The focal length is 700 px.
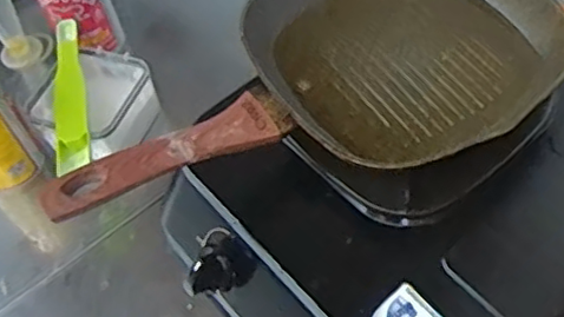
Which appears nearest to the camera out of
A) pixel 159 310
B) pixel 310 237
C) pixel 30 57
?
pixel 310 237

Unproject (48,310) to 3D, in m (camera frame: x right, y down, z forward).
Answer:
(-0.215, 0.140, 0.670)

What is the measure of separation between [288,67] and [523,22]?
0.688 feet

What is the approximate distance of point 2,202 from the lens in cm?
74.8

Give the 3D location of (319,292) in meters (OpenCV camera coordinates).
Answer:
(0.029, 0.103, 0.541)

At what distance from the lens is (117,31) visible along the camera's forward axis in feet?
2.694

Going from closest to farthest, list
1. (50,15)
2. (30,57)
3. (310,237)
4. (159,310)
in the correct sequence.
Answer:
(310,237) < (159,310) < (50,15) < (30,57)

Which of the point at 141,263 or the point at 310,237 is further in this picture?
the point at 141,263

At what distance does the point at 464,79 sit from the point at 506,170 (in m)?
0.083

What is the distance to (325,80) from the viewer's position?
0.584 meters

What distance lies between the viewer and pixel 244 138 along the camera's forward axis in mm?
532

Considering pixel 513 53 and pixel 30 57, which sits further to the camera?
pixel 30 57

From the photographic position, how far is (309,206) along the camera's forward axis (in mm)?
578

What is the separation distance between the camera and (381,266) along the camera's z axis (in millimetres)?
531

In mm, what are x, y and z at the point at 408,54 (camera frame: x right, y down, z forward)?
(110, -90, 598)

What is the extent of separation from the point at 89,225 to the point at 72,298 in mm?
81

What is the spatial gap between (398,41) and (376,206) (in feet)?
0.516

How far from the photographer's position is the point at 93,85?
0.763 meters

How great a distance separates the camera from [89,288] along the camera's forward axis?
67.8 centimetres

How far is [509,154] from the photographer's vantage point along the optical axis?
0.554m

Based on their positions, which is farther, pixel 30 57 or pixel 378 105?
pixel 30 57

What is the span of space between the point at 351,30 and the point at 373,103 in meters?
0.084

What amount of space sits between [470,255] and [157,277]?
300 mm
